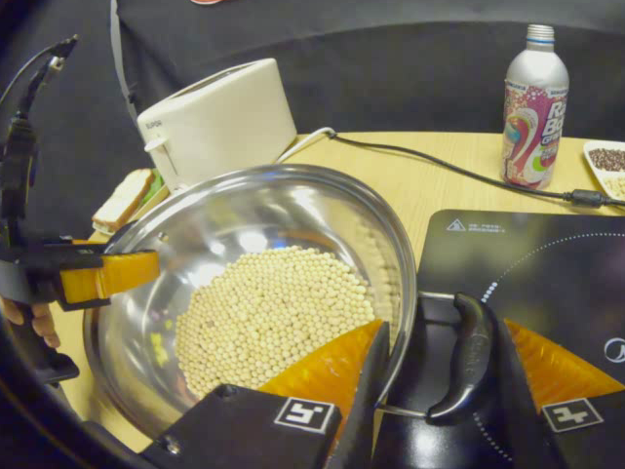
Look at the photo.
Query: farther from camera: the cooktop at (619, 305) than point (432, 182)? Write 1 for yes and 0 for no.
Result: 0
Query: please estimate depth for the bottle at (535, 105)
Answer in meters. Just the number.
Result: 0.208
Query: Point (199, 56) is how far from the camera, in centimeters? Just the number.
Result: 57.9
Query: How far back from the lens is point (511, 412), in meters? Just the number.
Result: 0.064
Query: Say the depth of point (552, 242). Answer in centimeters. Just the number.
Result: 16.5
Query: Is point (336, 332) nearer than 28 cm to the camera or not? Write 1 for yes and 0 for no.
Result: 1
